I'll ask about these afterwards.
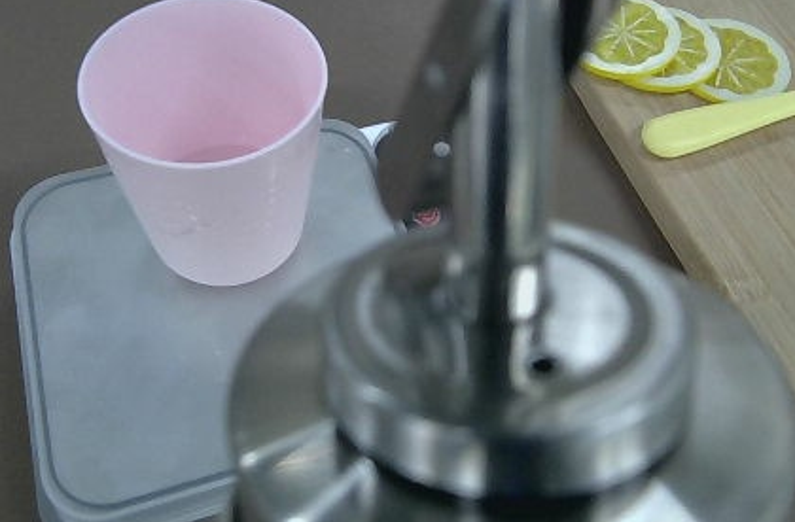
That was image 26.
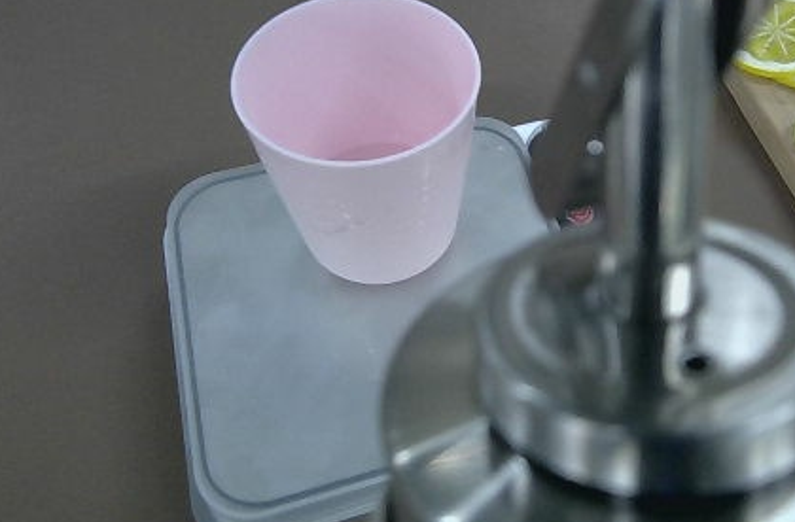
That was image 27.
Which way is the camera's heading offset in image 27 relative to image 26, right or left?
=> left
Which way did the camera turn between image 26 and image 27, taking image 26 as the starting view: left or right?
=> left
